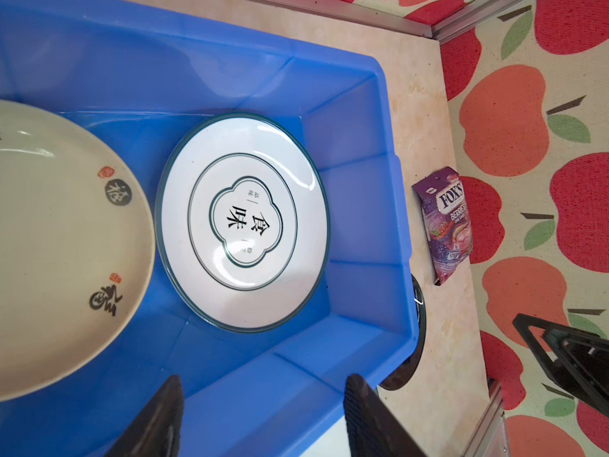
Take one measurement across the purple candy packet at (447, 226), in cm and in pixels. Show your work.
Real size ≈ 15.7 cm
Opposite edges: (434, 172), (457, 266)
Size in pixels = sqrt((457 - 434)^2 + (266 - 172)^2) = 97 px
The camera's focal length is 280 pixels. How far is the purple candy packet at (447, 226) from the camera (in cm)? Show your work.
Distance from the camera = focal length * real size / size in pixels = 280 * 15.7 / 97 = 45.3 cm
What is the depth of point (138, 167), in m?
0.210
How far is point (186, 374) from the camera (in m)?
0.227
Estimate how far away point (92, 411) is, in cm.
18.9
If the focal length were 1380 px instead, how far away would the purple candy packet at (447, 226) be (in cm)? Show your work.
Distance from the camera = focal length * real size / size in pixels = 1380 * 15.7 / 97 = 223.4 cm
